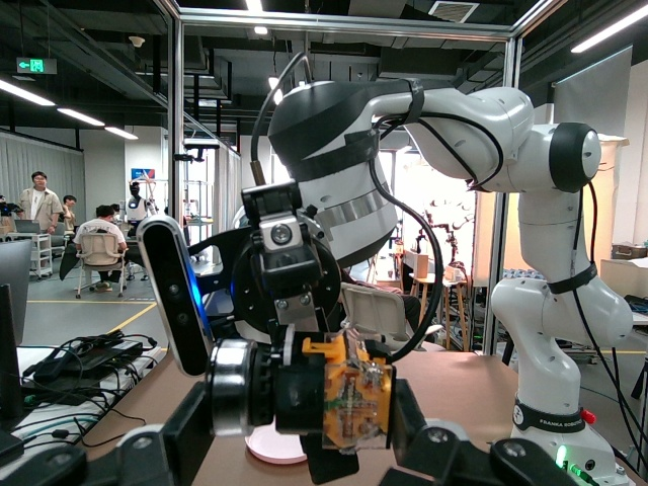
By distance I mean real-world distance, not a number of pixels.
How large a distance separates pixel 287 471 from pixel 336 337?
0.762 metres

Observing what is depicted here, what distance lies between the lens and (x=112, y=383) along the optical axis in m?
1.125

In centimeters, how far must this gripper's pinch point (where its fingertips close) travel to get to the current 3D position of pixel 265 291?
6.4

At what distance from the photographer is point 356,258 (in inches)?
14.36

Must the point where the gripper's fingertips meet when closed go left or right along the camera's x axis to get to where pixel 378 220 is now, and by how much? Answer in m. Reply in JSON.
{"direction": "right", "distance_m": 0.058}

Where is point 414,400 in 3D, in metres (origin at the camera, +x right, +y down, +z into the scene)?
(0.030, 0.053, 0.136)

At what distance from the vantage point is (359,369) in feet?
0.452

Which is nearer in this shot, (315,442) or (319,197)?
(315,442)

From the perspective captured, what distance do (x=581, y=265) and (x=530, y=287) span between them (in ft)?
0.430

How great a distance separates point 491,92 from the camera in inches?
21.06

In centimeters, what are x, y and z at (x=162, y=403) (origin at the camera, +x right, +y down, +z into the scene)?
(-43.8, 41.5, 103.5)

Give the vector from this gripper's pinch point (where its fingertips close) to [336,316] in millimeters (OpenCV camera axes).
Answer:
(16, -18, 88)

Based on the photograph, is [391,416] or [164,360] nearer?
[391,416]

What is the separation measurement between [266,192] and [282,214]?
0.016m

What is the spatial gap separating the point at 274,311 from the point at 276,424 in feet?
0.271

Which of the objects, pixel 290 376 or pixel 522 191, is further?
pixel 522 191

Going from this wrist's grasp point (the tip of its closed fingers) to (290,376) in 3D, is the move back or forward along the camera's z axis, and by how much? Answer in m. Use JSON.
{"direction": "back", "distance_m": 0.026}

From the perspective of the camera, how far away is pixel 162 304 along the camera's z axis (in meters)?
0.210

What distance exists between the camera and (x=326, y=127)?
358mm

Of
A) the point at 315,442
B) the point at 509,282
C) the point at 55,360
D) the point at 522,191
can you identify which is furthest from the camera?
the point at 55,360

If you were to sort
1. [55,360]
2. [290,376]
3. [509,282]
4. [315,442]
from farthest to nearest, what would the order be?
1. [55,360]
2. [509,282]
3. [315,442]
4. [290,376]

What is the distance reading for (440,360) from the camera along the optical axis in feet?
4.705

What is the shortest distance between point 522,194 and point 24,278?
1.307m

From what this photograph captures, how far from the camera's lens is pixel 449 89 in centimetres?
48.8

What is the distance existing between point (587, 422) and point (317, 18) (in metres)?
1.360

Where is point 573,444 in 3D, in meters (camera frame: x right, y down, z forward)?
(0.476, 0.382, 0.752)

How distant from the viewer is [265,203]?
208 millimetres
